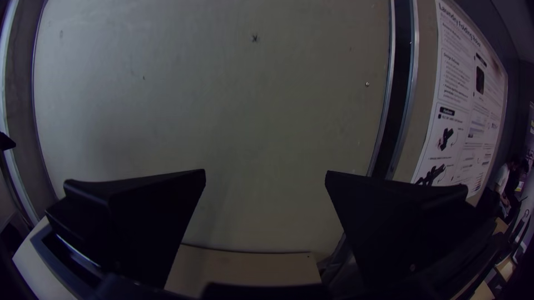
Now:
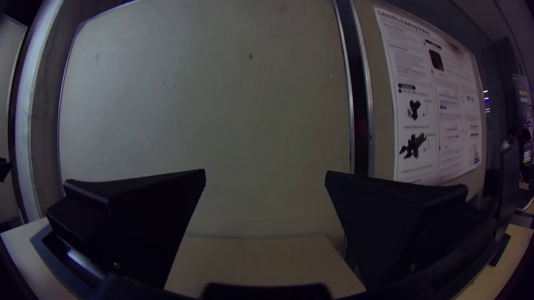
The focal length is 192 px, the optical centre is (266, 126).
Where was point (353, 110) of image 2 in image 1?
[383, 135]
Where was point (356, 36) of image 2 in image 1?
[410, 32]
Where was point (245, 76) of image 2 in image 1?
[245, 71]
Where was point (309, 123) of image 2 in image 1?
[325, 146]
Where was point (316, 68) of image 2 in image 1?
[351, 69]
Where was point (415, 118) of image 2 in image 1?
[442, 148]
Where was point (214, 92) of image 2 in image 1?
[199, 91]
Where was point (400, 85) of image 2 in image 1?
[441, 109]
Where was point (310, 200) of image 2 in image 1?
[307, 224]
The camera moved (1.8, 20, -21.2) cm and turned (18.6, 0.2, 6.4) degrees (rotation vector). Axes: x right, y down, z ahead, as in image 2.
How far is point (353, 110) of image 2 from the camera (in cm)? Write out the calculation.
Same point in image 1: (383, 135)
Lens distortion: too large to triangulate
Estimated depth ~ 66.5 cm
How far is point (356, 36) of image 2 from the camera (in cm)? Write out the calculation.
Same point in image 1: (410, 32)
Lens distortion: too large to triangulate
Estimated depth ~ 69.1 cm
